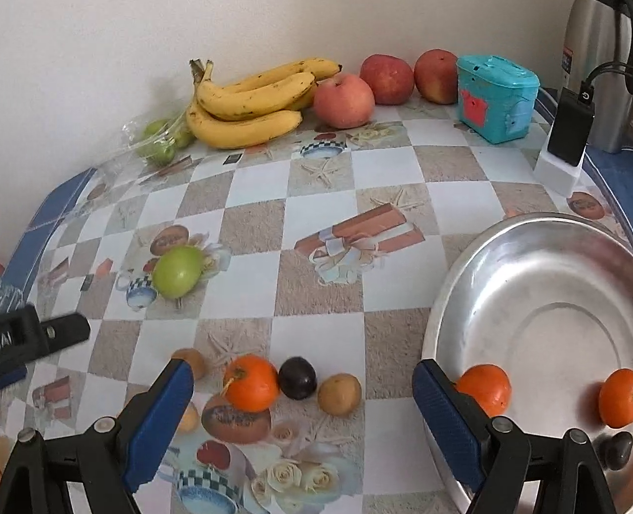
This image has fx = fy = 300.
How far does the teal box seen at (497, 96) lie from the point of view of this shot? [centimetres] 23.5 centimeters
How far is the orange tangerine seen at (251, 382) from me, looking through this camera? [centimetres] 16.2 centimeters
Give me the range from the camera to the point at (463, 404). [centimetres] 7.8 centimeters
